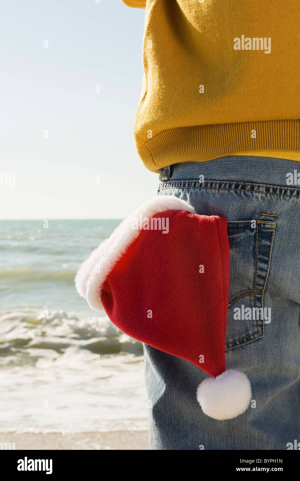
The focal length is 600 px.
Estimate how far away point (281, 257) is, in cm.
72.6
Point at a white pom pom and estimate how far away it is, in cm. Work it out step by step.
Pixel: (225, 395)
Opposite edges: (200, 405), (250, 384)
Apparent size = √((250 − 200)² + (405 − 384)²) = 54 px
Physical size ≈ 6.6 cm
Distance = focal length × physical size / apparent size = 600 × 6.6 / 54 = 73.3 cm
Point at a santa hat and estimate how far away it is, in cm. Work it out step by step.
Pixel: (171, 291)
Opposite edges: (130, 214), (236, 414)
Apparent size = √((236 − 130)² + (414 − 214)²) = 226 px
Physical size ≈ 27.6 cm
Distance = focal length × physical size / apparent size = 600 × 27.6 / 226 = 73.3 cm
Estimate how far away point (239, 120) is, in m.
0.720
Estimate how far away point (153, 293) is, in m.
0.739
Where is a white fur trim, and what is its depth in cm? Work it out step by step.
Pixel: (118, 248)
Opposite edges: (78, 291), (168, 195)
Apparent size = √((168 − 78)² + (291 − 195)²) = 132 px
Physical size ≈ 16.8 cm
Distance = focal length × physical size / apparent size = 600 × 16.8 / 132 = 76.4 cm
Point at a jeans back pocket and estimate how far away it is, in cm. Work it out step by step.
Pixel: (248, 278)
Opposite edges: (242, 345), (259, 214)
Apparent size = √((259 − 242)² + (345 − 214)²) = 132 px
Physical size ≈ 16.1 cm
Distance = focal length × physical size / apparent size = 600 × 16.1 / 132 = 73.2 cm
